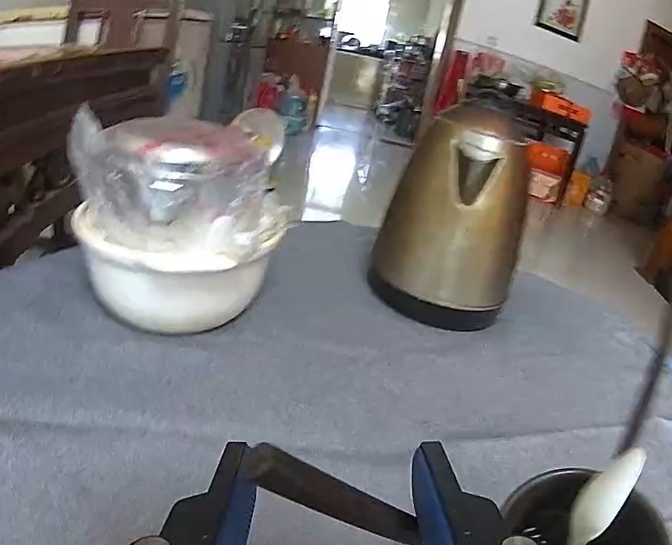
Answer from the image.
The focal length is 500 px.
Input: Estimate how far from the lens the grey cloth at pixel (137, 421) is.
Output: Somewhere near 297 millimeters.
Input: Of the dark brown flat strip at pixel (331, 498) and the bronze kettle at pixel (453, 227), which is a longer way from the camera?
Output: That would be the bronze kettle.
Input: Along the viewing direction, how far away is the white bowl at pixel (177, 283)?
Output: Roughly 347 millimeters.
Input: Tell me the distance from the viewpoint to the surface at (233, 477).
Output: 96 millimeters or so.
Input: What depth would a depth sensor at the camera report for the surface at (74, 249)?
Output: Depth: 478 millimeters.
